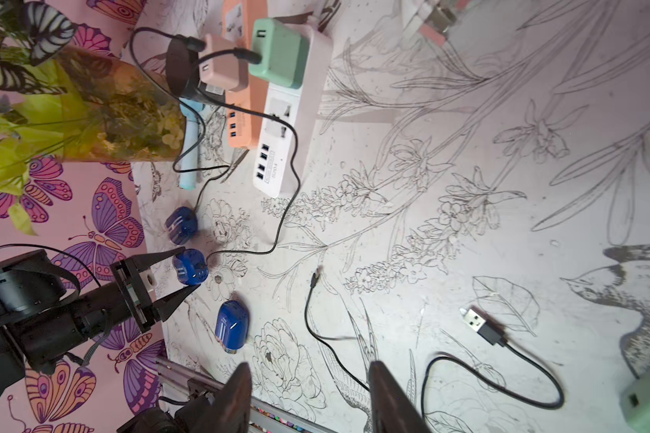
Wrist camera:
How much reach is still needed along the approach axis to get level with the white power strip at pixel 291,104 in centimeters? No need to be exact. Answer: 22
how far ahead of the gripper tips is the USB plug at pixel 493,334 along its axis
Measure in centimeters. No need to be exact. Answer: 8
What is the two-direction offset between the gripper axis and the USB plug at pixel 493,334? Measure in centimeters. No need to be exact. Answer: 14 right / 7 down
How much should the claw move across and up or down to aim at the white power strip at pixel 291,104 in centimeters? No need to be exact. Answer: 2 left / 7 up
